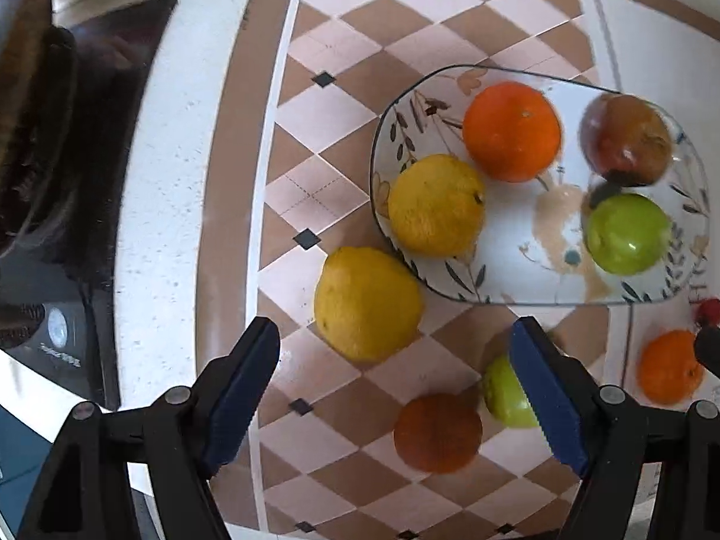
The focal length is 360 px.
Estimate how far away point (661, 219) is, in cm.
18.9
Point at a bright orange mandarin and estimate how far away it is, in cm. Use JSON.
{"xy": [509, 131], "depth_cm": 19.4}
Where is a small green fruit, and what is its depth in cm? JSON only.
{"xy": [505, 394], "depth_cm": 19.0}
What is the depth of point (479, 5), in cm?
26.6
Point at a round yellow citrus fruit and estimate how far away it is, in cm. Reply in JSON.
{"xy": [435, 205], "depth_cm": 18.1}
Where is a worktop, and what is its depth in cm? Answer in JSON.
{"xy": [194, 151], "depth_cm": 24.9}
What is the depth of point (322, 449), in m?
0.224
